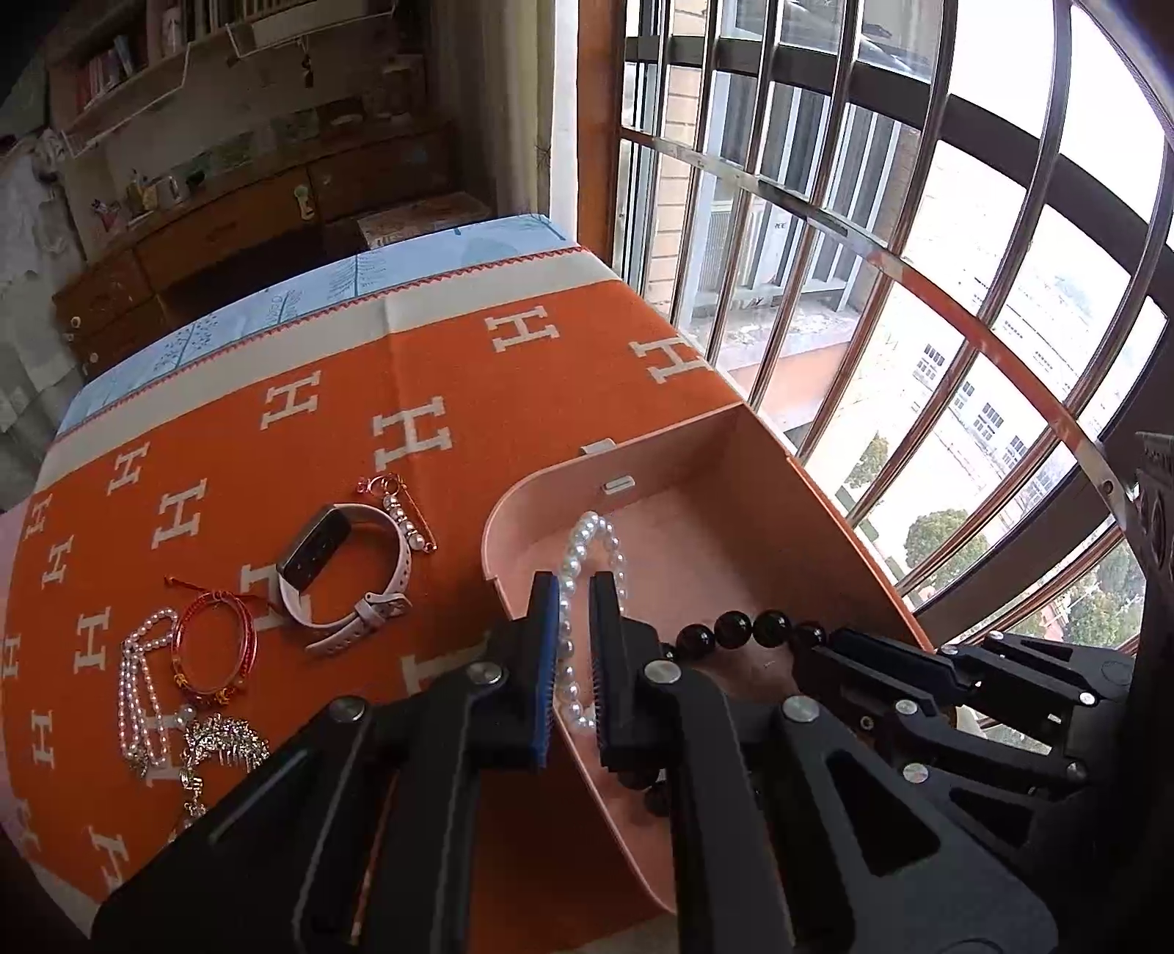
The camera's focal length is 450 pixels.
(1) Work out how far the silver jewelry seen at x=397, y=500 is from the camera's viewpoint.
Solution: 8.4 inches
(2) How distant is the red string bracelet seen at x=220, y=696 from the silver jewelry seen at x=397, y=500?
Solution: 5.5 inches
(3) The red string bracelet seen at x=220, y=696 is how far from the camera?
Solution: 5.5 inches
